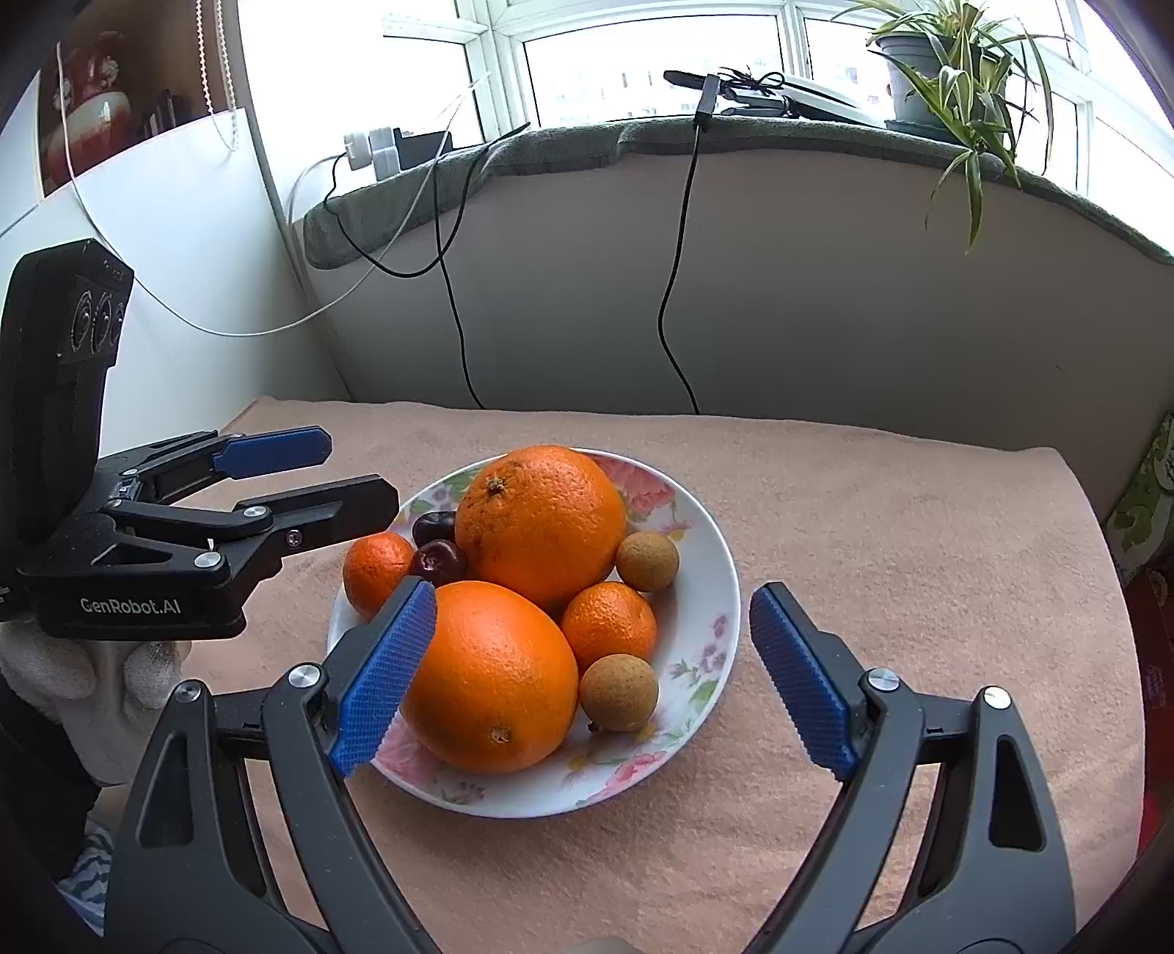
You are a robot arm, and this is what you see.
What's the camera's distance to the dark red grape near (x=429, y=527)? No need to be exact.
approx. 20 centimeters
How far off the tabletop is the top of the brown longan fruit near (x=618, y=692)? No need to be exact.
approx. 4 centimeters
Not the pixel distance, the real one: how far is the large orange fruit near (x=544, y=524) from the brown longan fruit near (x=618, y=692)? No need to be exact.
approx. 7 centimeters
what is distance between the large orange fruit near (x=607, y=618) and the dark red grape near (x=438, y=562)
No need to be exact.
approx. 7 centimeters
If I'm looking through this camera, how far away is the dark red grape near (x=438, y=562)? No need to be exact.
approx. 17 centimeters
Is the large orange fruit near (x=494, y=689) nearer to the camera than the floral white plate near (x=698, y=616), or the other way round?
the large orange fruit
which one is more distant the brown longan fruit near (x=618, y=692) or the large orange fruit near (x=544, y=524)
the large orange fruit
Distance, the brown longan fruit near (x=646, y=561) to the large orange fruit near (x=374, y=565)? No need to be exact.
approx. 11 centimeters
